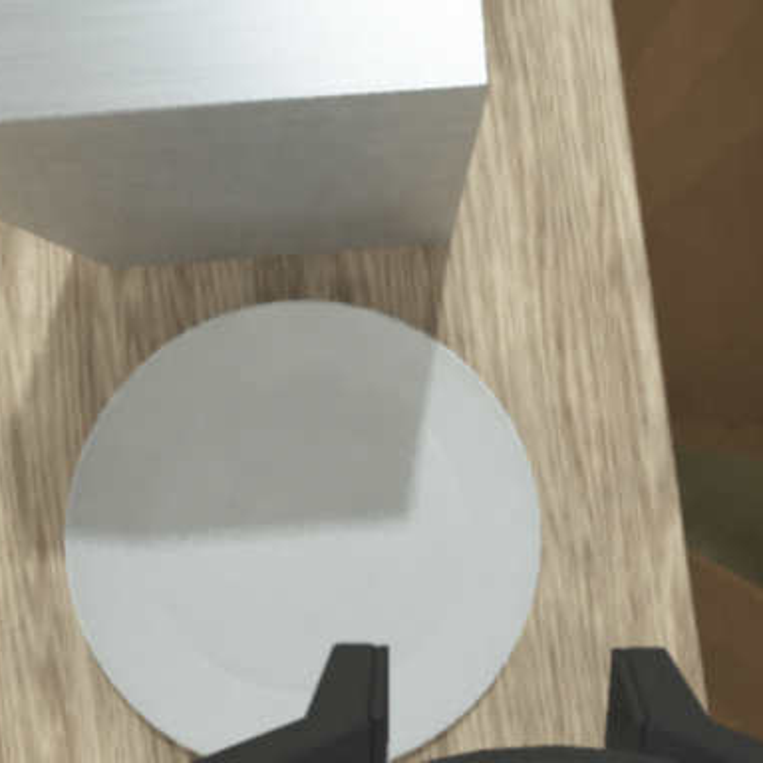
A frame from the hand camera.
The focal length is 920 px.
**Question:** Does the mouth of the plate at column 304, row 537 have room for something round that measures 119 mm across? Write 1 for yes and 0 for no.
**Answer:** 1

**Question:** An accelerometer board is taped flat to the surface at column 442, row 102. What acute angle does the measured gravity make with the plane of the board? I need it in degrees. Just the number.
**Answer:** 0

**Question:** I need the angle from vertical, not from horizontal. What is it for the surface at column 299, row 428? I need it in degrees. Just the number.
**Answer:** 90

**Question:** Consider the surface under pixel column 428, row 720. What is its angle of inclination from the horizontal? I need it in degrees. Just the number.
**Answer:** 29

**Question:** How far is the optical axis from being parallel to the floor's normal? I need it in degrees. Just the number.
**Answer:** 2

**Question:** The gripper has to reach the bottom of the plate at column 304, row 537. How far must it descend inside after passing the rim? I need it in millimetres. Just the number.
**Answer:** 14

